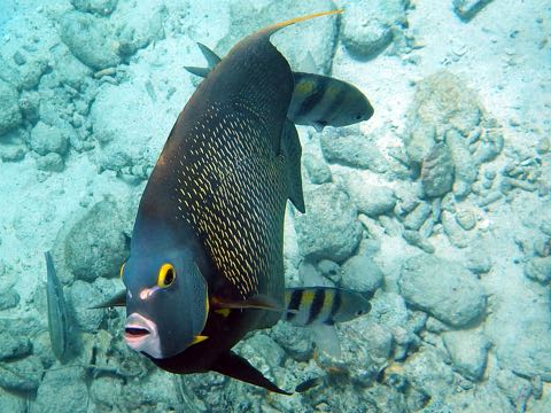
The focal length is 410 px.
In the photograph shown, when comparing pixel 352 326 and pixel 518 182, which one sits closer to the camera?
pixel 352 326

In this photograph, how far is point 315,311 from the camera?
309cm

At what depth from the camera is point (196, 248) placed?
944mm

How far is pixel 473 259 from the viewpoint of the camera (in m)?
5.44

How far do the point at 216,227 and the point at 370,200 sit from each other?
15.2 feet

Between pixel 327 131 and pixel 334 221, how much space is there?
1.51 m

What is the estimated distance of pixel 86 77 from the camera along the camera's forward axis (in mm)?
7104

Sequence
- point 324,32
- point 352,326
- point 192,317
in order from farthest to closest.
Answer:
1. point 324,32
2. point 352,326
3. point 192,317

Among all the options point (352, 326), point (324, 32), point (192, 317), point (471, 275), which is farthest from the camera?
point (324, 32)

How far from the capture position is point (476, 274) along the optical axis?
5.50 metres

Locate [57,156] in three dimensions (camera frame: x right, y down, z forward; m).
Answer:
(-3.51, -0.81, 6.43)

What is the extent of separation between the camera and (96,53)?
7.02 m

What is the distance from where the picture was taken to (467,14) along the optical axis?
21.6ft

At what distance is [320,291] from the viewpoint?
9.88ft

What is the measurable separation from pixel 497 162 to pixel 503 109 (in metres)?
0.83

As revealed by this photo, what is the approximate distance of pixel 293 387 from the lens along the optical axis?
3.96 m

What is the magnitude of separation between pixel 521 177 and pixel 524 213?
20.4 inches

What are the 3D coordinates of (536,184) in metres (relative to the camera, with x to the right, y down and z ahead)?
(3.63, -0.31, 5.83)

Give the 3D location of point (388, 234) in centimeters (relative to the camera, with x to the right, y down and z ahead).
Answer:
(152, 38, 558)

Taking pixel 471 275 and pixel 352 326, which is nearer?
pixel 352 326

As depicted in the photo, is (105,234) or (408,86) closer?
(105,234)

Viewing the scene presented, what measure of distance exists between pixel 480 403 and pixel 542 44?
17.3ft

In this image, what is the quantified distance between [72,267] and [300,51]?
4506 mm
